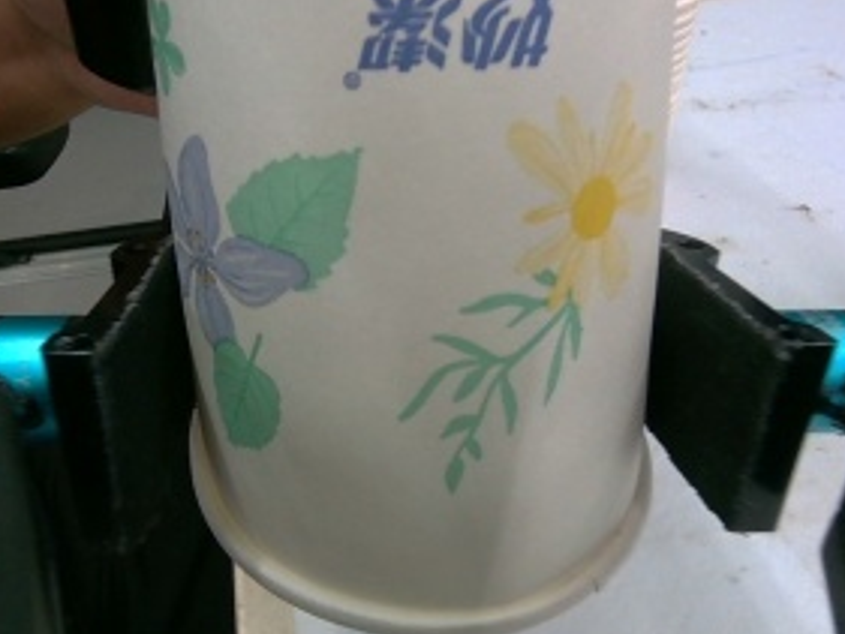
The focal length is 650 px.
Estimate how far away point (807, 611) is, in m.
0.170
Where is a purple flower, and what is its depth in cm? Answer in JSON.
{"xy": [254, 268], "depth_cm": 7.6}
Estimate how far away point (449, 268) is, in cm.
7.1
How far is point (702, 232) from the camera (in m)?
0.300
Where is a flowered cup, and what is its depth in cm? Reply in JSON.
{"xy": [413, 91], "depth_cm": 6.4}
